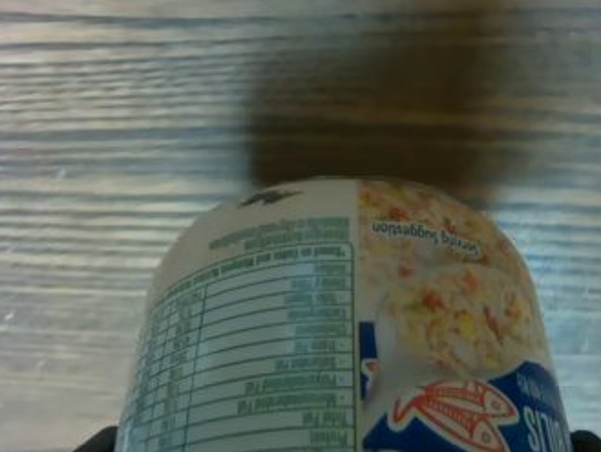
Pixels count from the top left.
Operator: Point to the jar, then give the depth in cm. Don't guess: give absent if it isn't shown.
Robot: [353, 374], 6.4 cm
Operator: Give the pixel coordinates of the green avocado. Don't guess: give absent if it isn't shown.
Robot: absent
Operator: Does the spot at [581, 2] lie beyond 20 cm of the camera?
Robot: no
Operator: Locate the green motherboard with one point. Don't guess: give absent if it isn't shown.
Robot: absent
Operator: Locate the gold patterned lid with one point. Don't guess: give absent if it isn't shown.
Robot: absent
